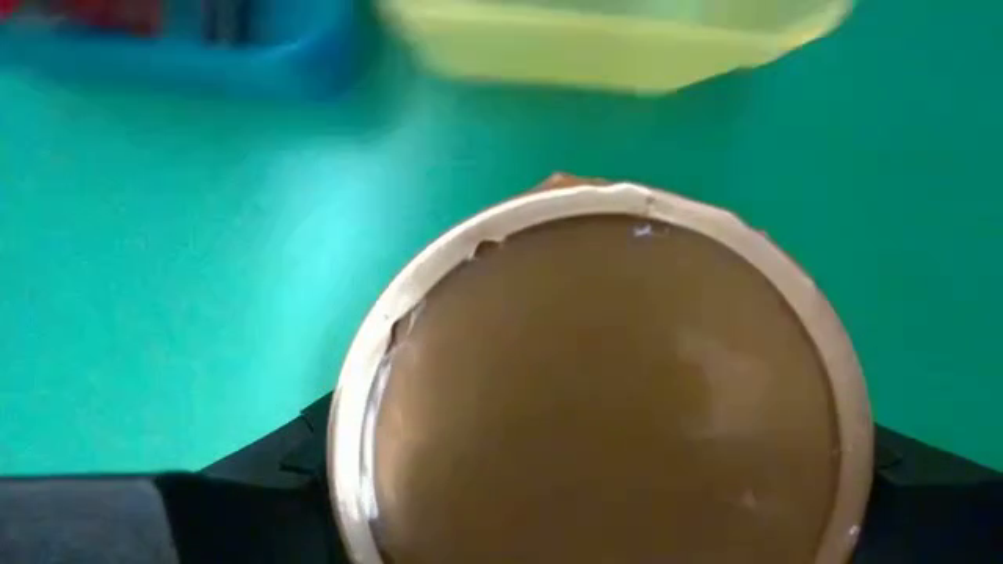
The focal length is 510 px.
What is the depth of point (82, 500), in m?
0.035
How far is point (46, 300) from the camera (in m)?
0.175
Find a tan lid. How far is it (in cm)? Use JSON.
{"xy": [601, 406], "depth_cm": 5.7}
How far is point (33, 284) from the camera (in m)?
0.174
